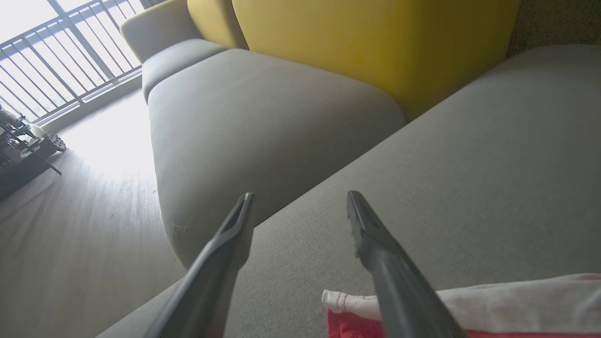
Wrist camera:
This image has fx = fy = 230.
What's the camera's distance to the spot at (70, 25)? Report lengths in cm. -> approximately 207.3 cm
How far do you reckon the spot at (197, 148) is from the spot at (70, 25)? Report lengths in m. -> approximately 2.813 m
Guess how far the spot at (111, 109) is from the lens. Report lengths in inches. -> approximately 86.0 in
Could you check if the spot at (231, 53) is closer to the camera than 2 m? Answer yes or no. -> yes
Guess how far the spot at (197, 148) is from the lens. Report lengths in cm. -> approximately 52.3 cm
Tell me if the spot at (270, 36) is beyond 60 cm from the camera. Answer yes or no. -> yes
